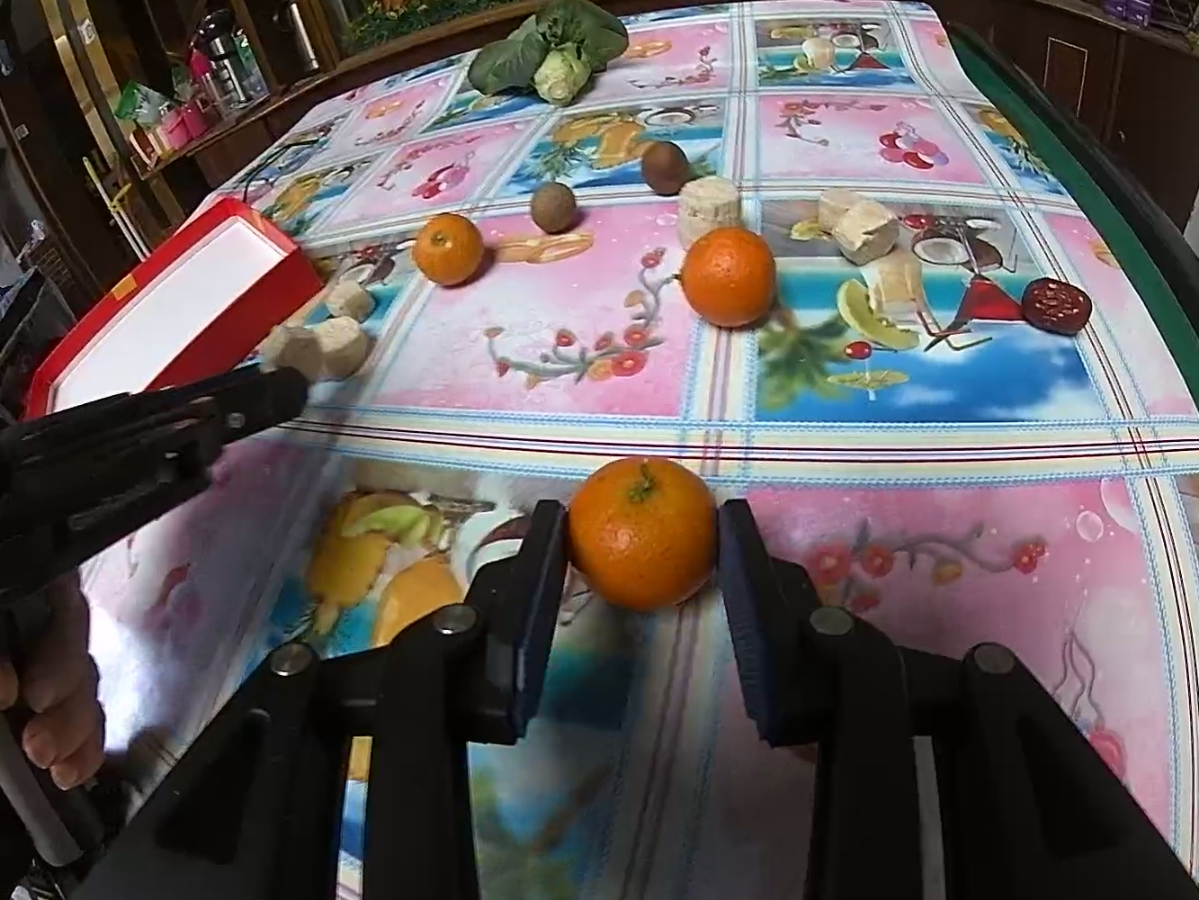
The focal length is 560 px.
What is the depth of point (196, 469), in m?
0.103
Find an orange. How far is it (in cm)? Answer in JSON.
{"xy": [641, 517], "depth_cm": 10.7}
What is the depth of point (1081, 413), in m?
0.136
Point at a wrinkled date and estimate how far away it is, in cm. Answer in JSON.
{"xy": [1056, 307], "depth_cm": 15.2}
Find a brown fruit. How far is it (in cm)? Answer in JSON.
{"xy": [551, 205], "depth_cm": 24.0}
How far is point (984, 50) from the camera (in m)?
0.362
